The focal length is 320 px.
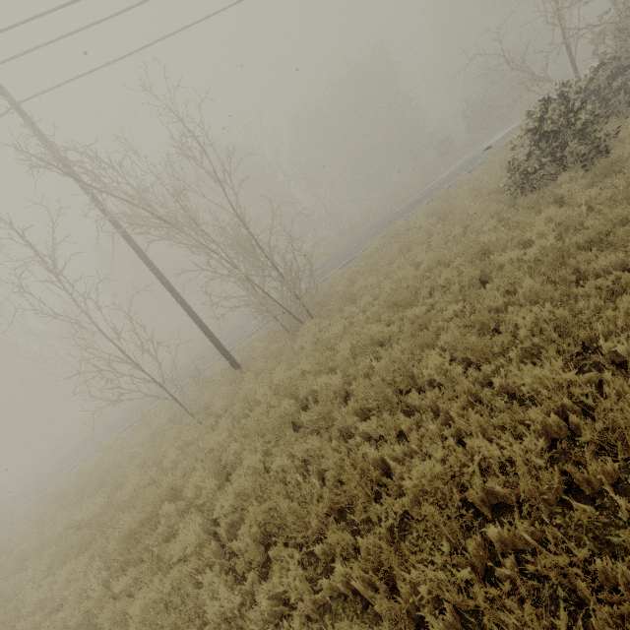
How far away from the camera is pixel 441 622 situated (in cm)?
260

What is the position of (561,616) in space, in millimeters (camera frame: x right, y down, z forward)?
(1653, 2022, 2111)

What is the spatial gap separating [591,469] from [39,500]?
2055cm

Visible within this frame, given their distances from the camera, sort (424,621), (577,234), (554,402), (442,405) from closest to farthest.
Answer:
(424,621), (554,402), (442,405), (577,234)

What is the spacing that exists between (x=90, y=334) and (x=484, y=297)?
32.0m

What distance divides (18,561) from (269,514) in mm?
10470

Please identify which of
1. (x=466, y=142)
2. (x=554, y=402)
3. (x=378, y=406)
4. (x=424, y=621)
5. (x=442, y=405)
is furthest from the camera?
(x=466, y=142)

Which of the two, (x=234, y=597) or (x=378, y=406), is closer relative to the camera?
(x=234, y=597)

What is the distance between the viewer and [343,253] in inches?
840

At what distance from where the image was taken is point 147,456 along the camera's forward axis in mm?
10734

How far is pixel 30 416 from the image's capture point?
33.5 metres

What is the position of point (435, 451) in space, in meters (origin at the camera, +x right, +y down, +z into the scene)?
(1.53, 1.73, 4.00)

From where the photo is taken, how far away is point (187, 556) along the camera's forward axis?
5496 mm

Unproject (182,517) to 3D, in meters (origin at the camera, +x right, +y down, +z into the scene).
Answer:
(-2.76, 4.22, 6.58)

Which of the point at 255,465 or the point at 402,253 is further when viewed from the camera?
the point at 402,253

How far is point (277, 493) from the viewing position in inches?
209

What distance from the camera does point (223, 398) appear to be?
10.6 m

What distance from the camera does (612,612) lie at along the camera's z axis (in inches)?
87.0

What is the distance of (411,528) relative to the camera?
12.3ft

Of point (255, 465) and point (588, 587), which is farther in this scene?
point (255, 465)
